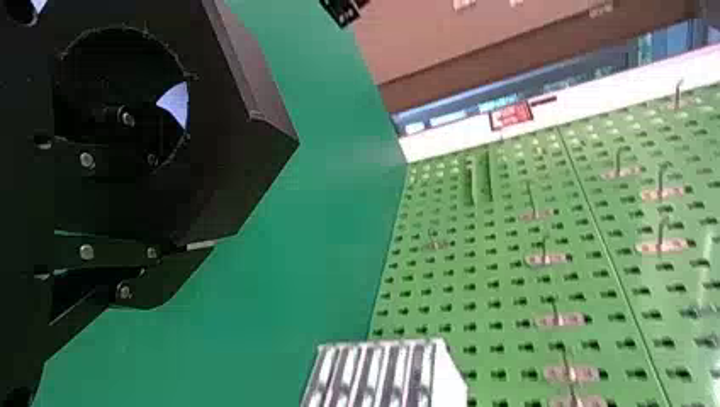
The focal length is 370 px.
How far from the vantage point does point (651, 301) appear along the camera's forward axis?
2.026ft

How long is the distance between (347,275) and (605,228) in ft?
1.83

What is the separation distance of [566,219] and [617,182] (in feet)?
0.53

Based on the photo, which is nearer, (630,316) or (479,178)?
(630,316)

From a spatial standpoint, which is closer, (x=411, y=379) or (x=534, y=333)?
(x=411, y=379)

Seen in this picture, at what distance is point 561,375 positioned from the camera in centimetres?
58.7

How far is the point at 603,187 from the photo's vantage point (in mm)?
864

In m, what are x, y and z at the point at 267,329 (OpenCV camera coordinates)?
(-0.141, 0.184, 0.547)

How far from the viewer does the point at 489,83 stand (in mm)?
2539

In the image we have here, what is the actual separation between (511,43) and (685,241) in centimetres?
205.8

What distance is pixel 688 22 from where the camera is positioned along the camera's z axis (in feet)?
7.35

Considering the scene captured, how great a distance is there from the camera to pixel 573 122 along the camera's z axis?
1.13 meters

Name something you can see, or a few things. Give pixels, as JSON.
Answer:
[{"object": "nut", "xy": [241, 160]}]

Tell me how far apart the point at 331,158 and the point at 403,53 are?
77.54 inches

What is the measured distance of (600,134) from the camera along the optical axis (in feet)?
3.35

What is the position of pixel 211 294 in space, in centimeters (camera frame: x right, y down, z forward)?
(-19.4, 11.3, 47.1)

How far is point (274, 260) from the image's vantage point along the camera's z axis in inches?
23.22

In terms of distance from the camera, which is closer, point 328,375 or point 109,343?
point 109,343
